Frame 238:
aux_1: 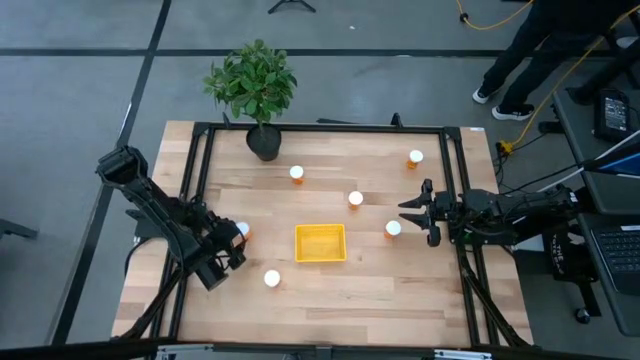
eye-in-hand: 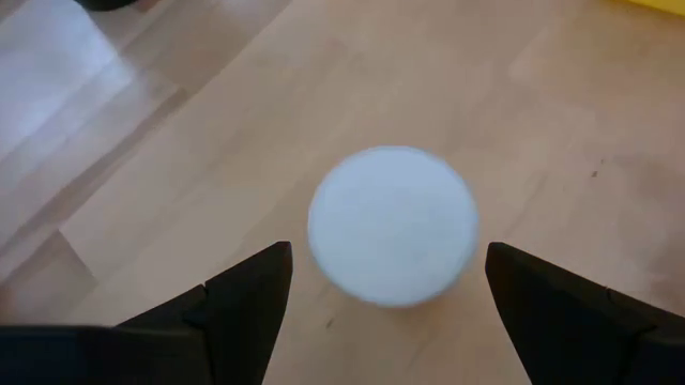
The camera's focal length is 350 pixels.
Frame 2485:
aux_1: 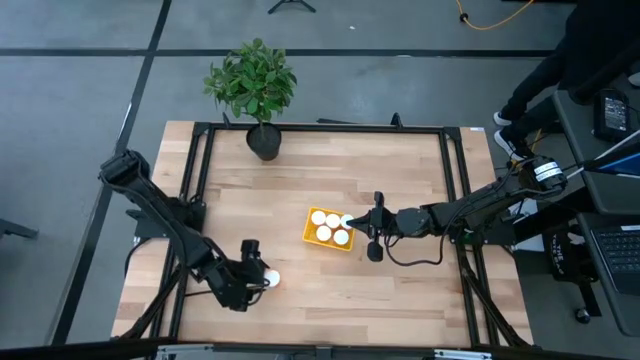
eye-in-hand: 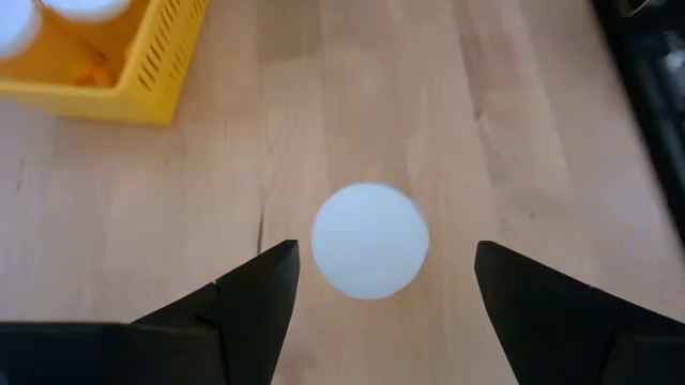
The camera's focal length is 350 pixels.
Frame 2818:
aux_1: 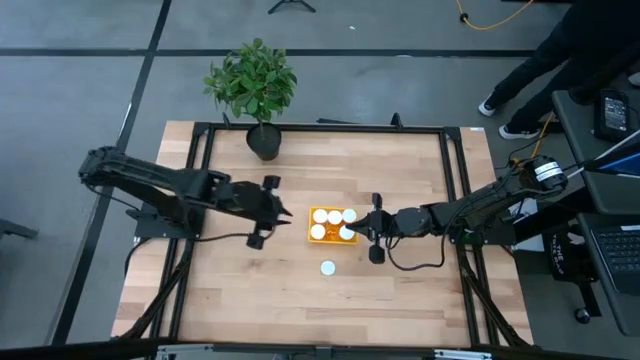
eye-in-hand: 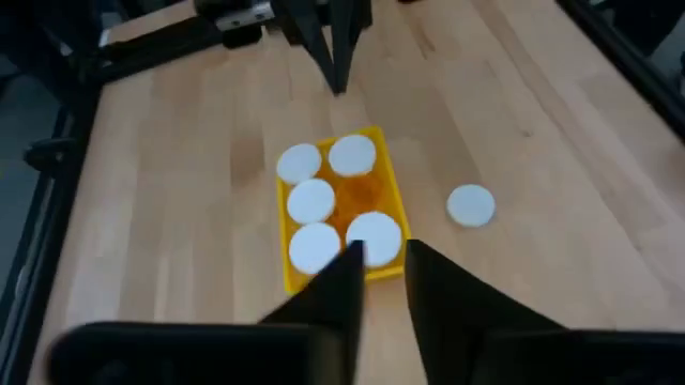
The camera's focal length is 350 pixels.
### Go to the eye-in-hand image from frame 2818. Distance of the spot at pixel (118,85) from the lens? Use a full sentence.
The camera depth at the spot at pixel (118,85) is 56.3 centimetres.

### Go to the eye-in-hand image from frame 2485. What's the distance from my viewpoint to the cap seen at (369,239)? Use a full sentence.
Along the camera's viewing axis, the cap seen at (369,239) is 12.8 centimetres out.

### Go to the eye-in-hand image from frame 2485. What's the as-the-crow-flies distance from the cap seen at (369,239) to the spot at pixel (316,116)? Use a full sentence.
Going straight from the cap seen at (369,239) to the spot at pixel (316,116) covers 11.9 centimetres.

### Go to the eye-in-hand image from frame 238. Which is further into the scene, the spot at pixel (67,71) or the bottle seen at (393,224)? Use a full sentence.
For the spot at pixel (67,71) versus the bottle seen at (393,224), the deeper object is the spot at pixel (67,71).

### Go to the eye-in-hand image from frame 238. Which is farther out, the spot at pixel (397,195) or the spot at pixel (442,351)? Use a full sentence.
Between the spot at pixel (397,195) and the spot at pixel (442,351), the greater distance from the camera belongs to the spot at pixel (442,351).

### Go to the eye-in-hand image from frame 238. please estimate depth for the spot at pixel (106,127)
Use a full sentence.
The camera sees the spot at pixel (106,127) at a depth of 20.8 centimetres.

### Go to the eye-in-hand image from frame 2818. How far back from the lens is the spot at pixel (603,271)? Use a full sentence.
The camera depth at the spot at pixel (603,271) is 28.2 centimetres.

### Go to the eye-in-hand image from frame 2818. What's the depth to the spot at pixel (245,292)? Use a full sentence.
The spot at pixel (245,292) sits 34.6 centimetres from the camera.

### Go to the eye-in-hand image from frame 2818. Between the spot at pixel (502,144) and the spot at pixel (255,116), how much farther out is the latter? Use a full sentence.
How much farther the spot at pixel (255,116) is than the spot at pixel (502,144) from the camera: 10.1 centimetres.

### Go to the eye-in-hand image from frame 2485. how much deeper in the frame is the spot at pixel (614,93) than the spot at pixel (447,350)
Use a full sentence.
The front-to-back separation from the spot at pixel (447,350) back to the spot at pixel (614,93) is 3.7 centimetres.

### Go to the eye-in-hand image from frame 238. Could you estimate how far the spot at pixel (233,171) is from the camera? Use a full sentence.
Along the camera's viewing axis, the spot at pixel (233,171) is 18.3 centimetres out.

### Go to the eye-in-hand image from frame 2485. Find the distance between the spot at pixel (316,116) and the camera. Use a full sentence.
The spot at pixel (316,116) has a depth from the camera of 22.2 centimetres.

